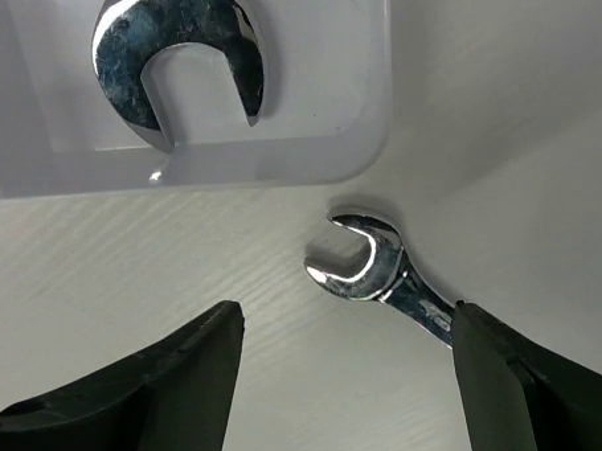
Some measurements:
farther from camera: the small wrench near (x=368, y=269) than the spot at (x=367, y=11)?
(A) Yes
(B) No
(A) Yes
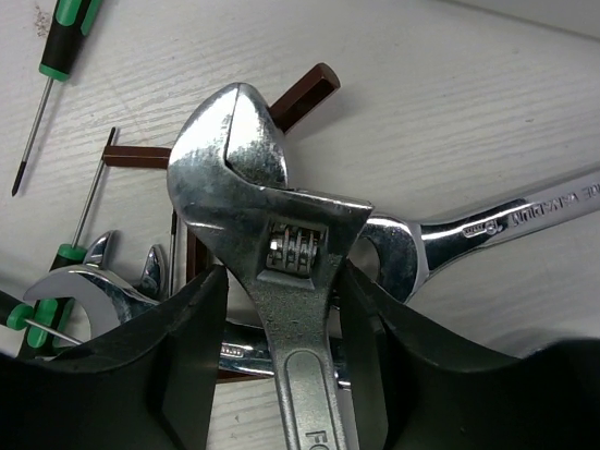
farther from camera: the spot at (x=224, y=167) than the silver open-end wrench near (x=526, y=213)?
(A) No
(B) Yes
(A) No
